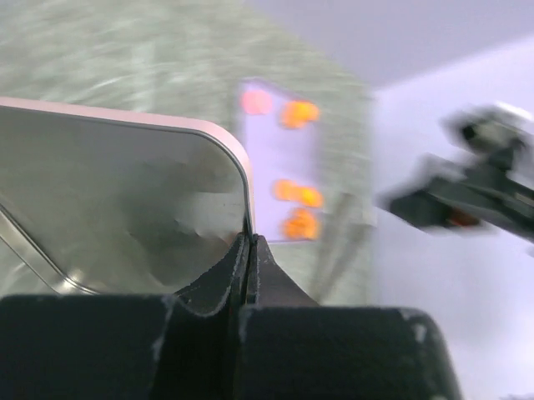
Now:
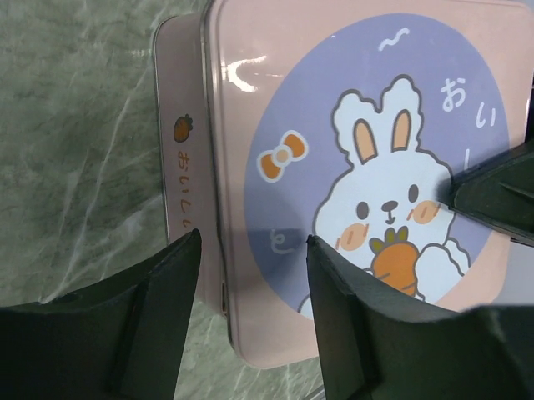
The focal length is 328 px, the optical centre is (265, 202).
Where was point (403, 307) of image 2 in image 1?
on the gripper
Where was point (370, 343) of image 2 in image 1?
on the gripper
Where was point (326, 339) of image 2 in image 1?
on the gripper
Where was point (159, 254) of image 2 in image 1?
on the gripper
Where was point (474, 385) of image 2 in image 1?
on the gripper
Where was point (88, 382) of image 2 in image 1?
on the gripper
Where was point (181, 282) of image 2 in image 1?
on the gripper
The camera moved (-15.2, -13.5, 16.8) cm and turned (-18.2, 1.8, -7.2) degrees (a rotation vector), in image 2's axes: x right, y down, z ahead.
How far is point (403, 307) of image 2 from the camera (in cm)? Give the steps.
In image 1: it moves with the camera, so can't triangulate
Estimated depth ≈ 7.0 cm
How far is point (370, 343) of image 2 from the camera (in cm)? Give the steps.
In image 1: it moves with the camera, so can't triangulate
Estimated depth ≈ 6.1 cm
